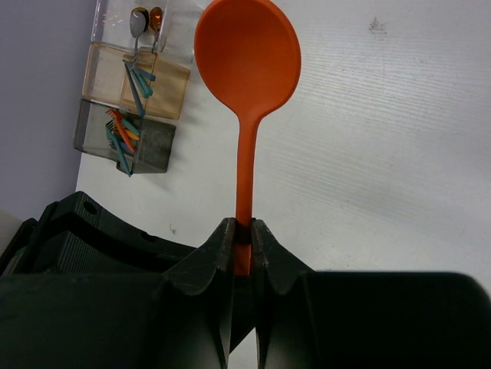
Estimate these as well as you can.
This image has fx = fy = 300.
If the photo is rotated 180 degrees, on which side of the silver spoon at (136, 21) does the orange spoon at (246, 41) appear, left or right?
left

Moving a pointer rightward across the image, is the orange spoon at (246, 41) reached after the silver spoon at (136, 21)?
yes

